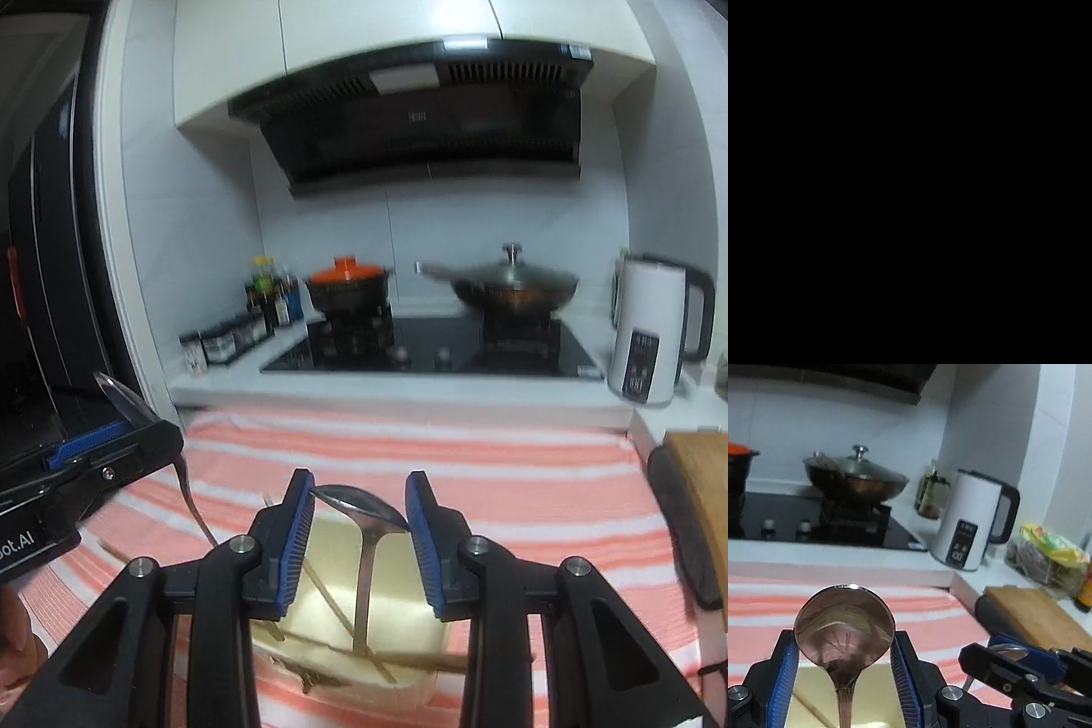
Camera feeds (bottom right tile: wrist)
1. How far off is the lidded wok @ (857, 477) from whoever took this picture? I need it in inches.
27.8
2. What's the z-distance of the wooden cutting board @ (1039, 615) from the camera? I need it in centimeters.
57.7
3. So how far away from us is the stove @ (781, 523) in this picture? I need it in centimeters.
69.4
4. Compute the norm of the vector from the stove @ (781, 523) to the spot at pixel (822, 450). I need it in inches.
17.5
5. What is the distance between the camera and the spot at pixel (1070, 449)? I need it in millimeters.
840
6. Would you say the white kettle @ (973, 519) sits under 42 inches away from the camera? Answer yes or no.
Yes
